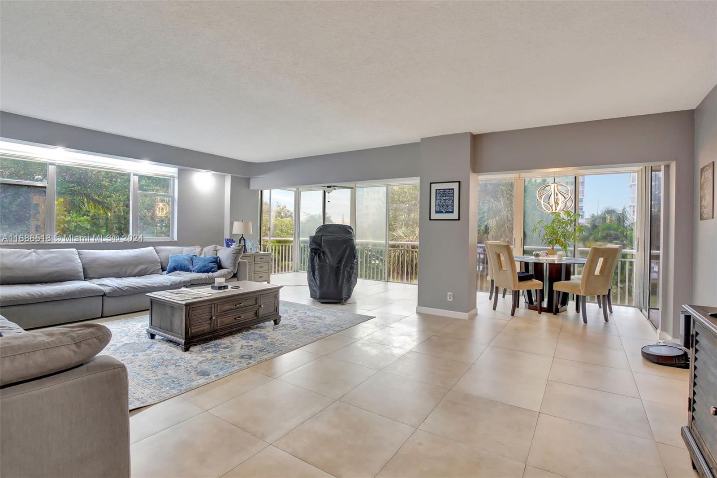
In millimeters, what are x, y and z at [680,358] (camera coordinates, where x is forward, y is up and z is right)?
(3059, -1052, 2846)

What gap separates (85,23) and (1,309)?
3.00m

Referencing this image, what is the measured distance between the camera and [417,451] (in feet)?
5.93

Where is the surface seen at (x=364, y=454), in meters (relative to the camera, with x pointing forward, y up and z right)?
(1.78, -1.11, 0.03)

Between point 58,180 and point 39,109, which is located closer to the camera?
point 39,109

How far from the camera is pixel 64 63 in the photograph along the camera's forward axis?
2.82 metres

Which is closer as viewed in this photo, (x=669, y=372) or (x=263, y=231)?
(x=669, y=372)

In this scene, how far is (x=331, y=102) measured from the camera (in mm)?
3570

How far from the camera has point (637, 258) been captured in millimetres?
5355

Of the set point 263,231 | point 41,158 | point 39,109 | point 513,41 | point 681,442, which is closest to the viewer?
point 681,442

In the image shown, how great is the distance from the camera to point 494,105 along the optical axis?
11.6 feet

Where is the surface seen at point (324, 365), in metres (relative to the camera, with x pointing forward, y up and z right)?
(2.94, -1.07, -0.29)

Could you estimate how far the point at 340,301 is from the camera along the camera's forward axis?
5.43 m

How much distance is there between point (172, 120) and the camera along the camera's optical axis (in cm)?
431

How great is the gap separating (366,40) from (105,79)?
243 cm

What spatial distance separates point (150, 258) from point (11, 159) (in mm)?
2079

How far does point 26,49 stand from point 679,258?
6.09m

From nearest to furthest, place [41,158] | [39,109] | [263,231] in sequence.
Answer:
[39,109]
[41,158]
[263,231]

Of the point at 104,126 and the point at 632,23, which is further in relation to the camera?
the point at 104,126

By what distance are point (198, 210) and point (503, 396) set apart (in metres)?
6.23

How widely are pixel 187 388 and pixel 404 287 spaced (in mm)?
5170

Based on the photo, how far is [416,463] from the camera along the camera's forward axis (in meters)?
1.71

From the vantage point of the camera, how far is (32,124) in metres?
4.27
